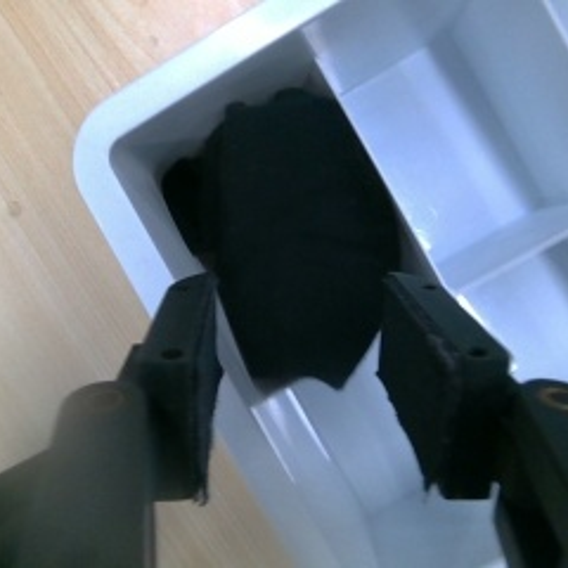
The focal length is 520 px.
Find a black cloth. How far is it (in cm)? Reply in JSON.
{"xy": [278, 202], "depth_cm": 13.7}
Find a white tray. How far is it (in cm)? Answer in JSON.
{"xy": [552, 117], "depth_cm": 15.6}
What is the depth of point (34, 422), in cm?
20.8
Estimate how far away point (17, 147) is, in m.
0.200
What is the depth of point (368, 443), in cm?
20.0
